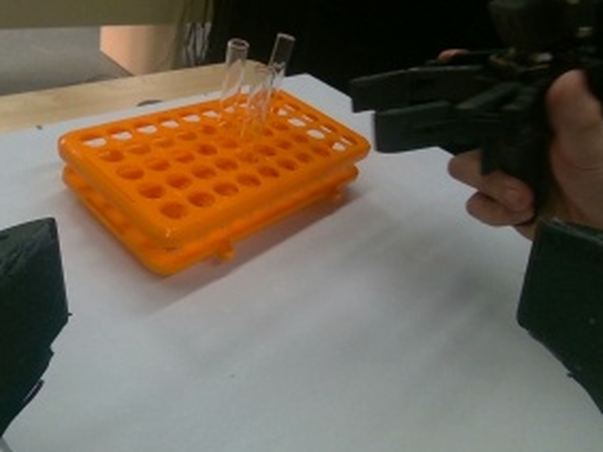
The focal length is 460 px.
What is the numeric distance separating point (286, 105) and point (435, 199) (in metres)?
0.178

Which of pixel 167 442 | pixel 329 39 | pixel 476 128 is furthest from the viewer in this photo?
pixel 329 39

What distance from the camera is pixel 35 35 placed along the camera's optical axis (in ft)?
6.870

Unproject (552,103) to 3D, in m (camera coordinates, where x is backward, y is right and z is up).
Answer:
(-0.273, 0.137, 0.068)

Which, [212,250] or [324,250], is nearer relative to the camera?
[212,250]

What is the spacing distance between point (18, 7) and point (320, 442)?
5.232ft

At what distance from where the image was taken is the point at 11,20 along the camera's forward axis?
4.341 ft

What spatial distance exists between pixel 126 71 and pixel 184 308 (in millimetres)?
2049

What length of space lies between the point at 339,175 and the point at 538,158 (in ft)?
0.519

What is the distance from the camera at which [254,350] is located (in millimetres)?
274

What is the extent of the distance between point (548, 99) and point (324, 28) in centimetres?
118.6

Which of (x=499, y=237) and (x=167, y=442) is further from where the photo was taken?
(x=499, y=237)

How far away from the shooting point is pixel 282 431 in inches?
9.45

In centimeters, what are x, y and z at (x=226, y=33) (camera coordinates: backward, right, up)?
(-145.8, -24.0, 61.7)

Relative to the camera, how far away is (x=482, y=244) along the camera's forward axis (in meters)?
0.444

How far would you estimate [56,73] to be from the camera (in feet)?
6.084

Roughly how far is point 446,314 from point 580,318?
0.277 meters

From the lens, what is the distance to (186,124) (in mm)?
360

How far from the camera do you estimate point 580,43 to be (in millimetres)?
270

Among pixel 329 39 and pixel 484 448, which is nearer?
pixel 484 448

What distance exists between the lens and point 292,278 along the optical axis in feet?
1.093

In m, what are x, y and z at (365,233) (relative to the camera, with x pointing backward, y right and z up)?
(-0.404, 0.053, -0.006)

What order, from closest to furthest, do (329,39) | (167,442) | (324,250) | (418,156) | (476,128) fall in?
(167,442), (476,128), (324,250), (418,156), (329,39)
